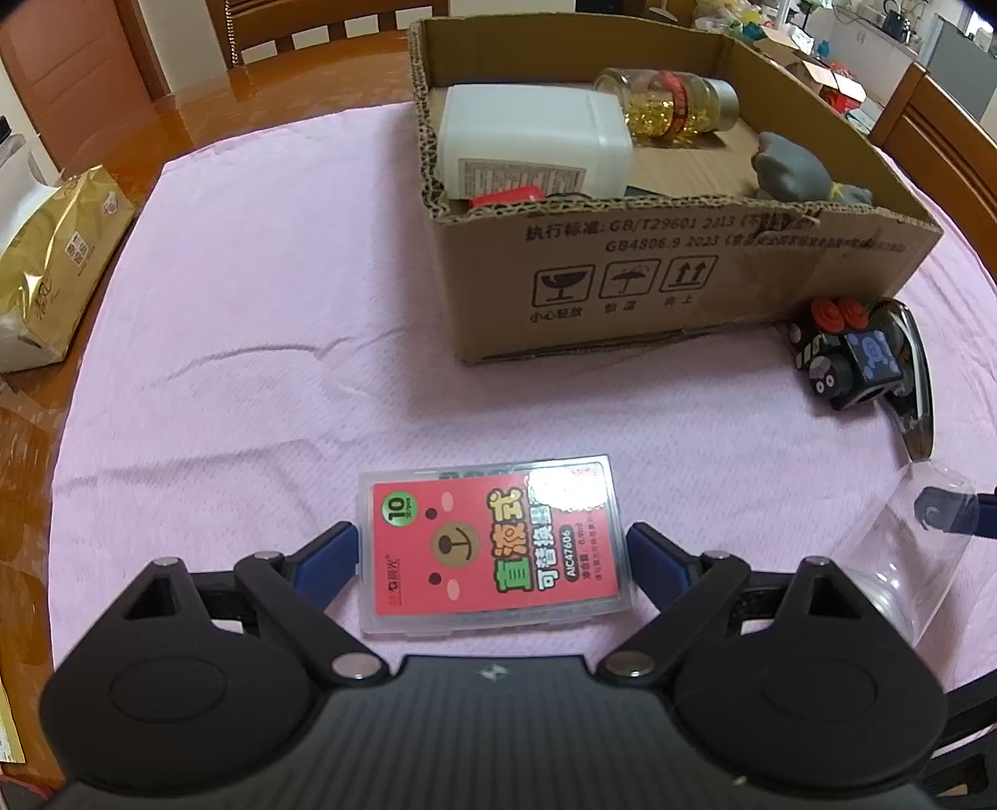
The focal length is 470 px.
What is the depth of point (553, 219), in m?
0.119
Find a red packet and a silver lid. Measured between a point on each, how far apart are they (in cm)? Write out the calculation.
Red packet: at (510, 544), depth: about 13.8 cm
Silver lid: at (728, 108), depth: about 21.9 cm
Offset across the image: about 27.9 cm
Depth offset = 21.9 - 13.8 = 8.1 cm
Distance = sqrt(offset across the image^2 + depth offset^2) = sqrt(27.9^2 + 8.1^2) = 29.1 cm
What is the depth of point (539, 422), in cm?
17.4
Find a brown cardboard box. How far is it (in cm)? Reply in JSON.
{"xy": [690, 257], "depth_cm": 14.3}
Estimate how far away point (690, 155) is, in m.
0.234
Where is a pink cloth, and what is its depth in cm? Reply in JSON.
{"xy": [268, 356], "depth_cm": 18.7}
